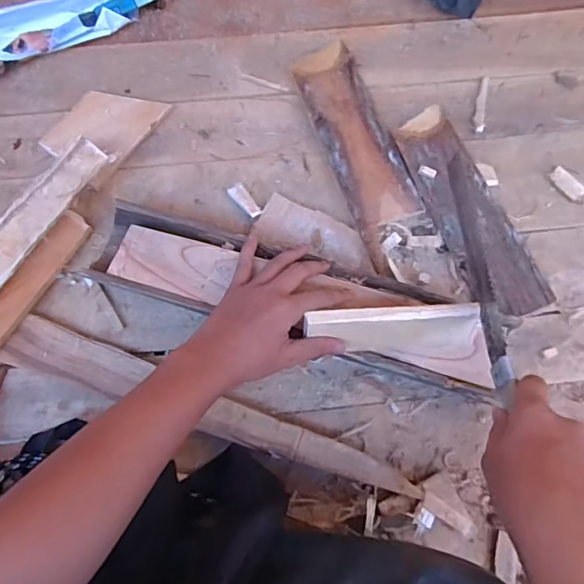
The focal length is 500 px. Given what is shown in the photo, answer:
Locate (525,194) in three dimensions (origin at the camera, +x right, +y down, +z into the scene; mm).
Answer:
(270, -121, 626)

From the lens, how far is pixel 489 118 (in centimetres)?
64.8

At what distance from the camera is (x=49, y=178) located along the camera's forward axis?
0.488 meters

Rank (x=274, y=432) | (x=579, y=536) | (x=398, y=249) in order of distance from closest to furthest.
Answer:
1. (x=579, y=536)
2. (x=274, y=432)
3. (x=398, y=249)

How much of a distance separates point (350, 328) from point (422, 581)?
182 mm

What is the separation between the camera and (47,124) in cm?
55.3

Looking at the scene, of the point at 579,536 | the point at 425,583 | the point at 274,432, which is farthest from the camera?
the point at 274,432

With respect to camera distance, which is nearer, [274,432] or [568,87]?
[274,432]

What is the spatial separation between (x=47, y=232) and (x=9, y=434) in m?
0.207

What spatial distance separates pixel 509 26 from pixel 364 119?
0.265 meters

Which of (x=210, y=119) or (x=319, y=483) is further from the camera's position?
(x=210, y=119)

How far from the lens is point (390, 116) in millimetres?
643

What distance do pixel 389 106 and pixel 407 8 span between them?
15.1 centimetres

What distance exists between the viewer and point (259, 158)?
0.598 m

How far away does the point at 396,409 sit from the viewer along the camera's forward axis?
554 mm

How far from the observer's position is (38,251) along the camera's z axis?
0.492 m

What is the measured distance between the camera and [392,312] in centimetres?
46.0

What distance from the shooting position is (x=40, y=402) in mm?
512

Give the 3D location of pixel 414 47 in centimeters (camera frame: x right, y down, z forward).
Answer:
(16.0, -32.6, 65.2)

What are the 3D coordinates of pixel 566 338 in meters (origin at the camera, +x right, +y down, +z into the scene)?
(0.285, 0.042, 0.593)

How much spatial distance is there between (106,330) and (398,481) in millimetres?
322

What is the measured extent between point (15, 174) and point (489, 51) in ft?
2.065
